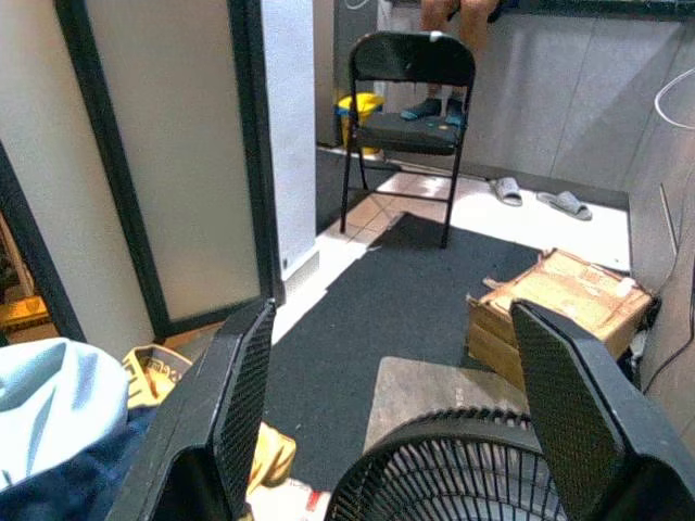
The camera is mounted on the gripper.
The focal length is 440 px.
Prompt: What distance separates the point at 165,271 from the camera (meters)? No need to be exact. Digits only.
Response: 1.07

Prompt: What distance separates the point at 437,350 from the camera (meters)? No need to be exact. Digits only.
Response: 1.16

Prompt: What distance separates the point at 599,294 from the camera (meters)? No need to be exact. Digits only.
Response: 1.03

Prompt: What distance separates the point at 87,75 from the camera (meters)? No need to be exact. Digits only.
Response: 0.80

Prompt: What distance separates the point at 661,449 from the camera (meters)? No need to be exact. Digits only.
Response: 0.06

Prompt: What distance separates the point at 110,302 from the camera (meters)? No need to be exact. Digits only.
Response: 0.93

